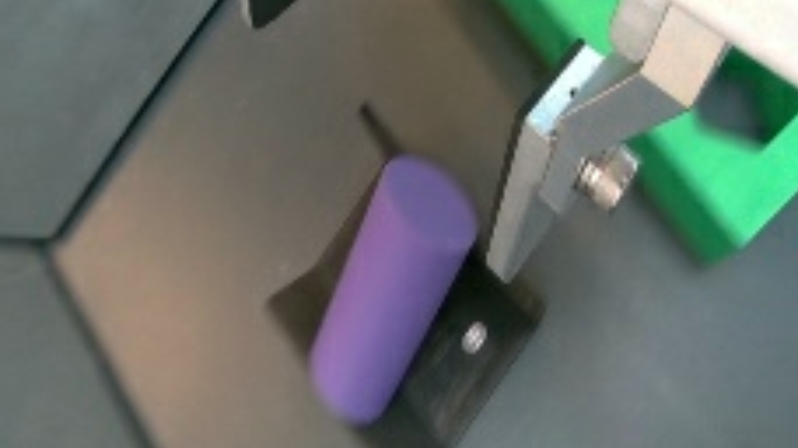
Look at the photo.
width (the purple cylinder peg) (m): 0.045
